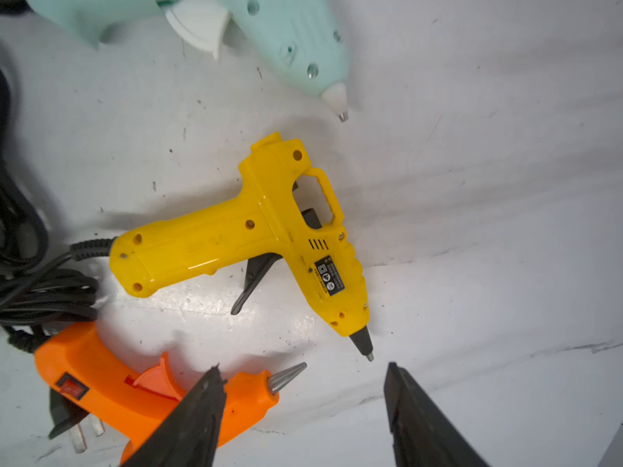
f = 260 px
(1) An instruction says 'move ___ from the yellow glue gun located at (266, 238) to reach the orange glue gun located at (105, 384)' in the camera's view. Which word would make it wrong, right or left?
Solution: right
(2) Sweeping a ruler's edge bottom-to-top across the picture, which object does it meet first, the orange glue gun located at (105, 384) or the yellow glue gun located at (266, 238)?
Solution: the orange glue gun
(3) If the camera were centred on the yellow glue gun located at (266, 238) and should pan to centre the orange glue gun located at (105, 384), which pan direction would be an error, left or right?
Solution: right
